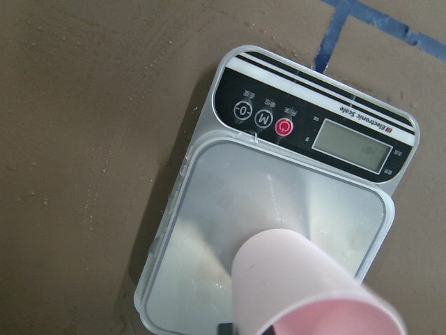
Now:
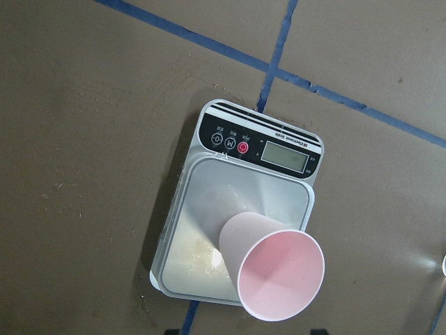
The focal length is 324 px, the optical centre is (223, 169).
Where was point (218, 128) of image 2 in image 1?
[246, 93]
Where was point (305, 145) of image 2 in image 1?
[389, 130]
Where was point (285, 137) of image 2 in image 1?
[356, 115]
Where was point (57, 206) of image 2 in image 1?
[14, 192]
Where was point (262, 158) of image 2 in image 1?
[314, 146]
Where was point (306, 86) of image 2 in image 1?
[401, 34]
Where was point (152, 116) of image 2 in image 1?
[148, 70]
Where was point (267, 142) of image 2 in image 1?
[326, 120]
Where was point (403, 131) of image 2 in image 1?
out of view
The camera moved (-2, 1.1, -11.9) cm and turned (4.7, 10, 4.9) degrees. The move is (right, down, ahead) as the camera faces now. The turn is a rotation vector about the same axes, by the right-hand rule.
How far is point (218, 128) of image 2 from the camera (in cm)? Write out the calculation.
Match in image 1: (246, 93)
Lens distortion: small
Without the rotation = (246, 93) rotated by (-4.7, -10, -4.9) degrees = (184, 121)
Parallax in x = 184 - 218 = -34 px
Pixels from centre = 184 - 223 = -39 px
Depth = (focal length × move right - pixels from centre × move ahead) / parallax = (324 × (-2) - (-39) × (-11.9)) / (-34) = (-648 - 464.1) / (-34) = -1112.1 / (-34) = 32.7 cm
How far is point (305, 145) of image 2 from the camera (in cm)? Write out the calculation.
Match in image 1: (389, 130)
Lens distortion: small
Without the rotation = (389, 130) rotated by (-4.7, -10, -4.9) degrees = (319, 148)
Parallax in x = 319 - 305 = 14 px
Pixels from centre = 319 - 223 = 96 px
Depth = (focal length × move right - pixels from centre × move ahead) / parallax = (324 × (-2) - 96 × (-11.9)) / 14 = (-648 - (-1142.4)) / 14 = 494.4 / 14 = 35.3 cm
